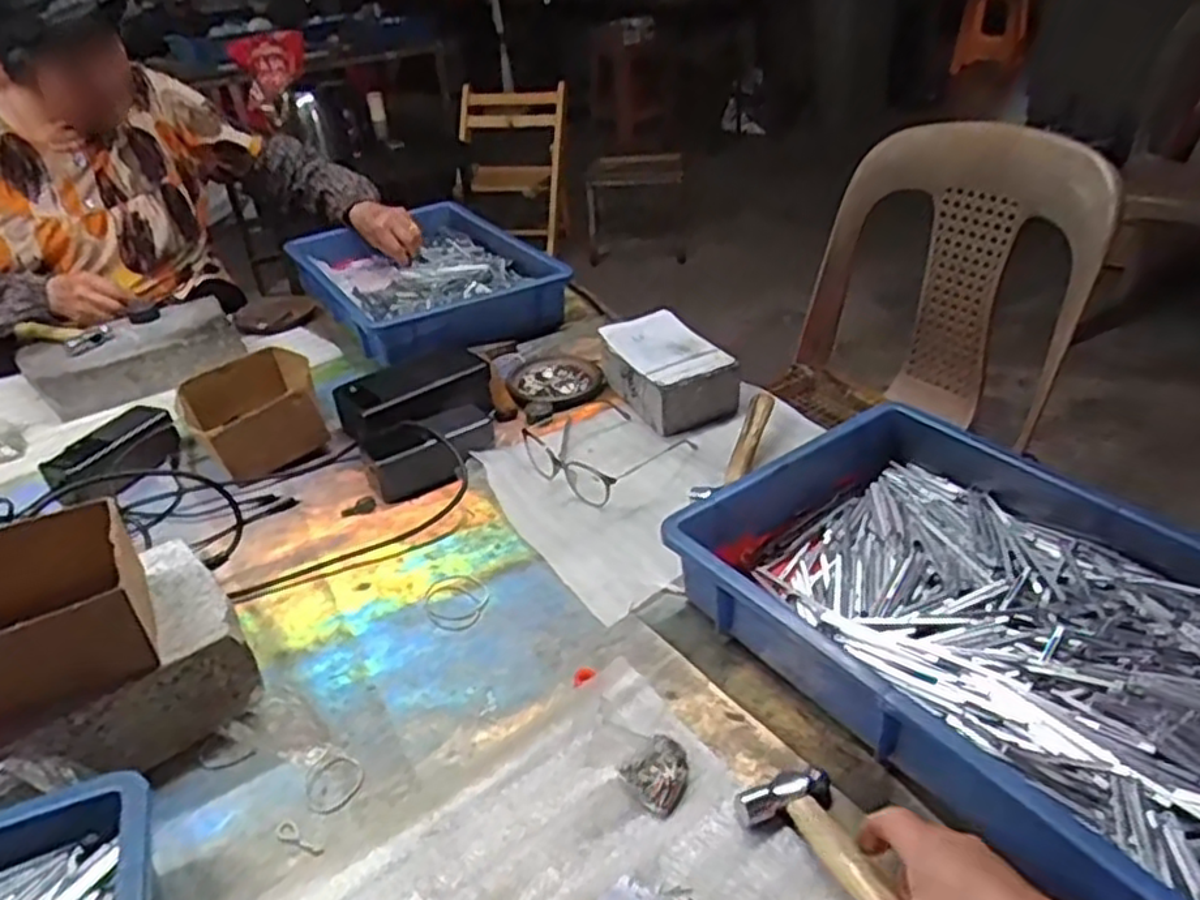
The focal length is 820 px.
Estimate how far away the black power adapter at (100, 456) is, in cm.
87.3
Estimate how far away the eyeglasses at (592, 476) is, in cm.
86.1
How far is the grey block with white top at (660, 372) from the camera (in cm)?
94.9
